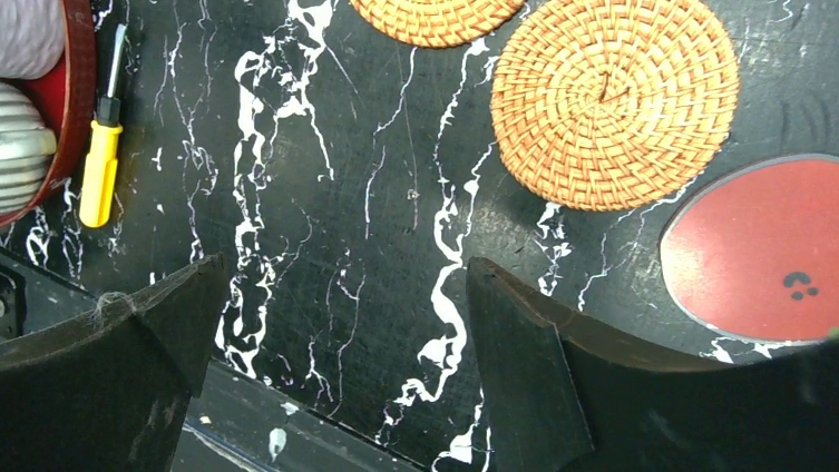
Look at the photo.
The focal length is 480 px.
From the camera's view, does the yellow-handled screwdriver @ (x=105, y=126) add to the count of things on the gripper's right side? No.
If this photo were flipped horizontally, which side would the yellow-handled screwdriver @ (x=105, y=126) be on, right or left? Right.
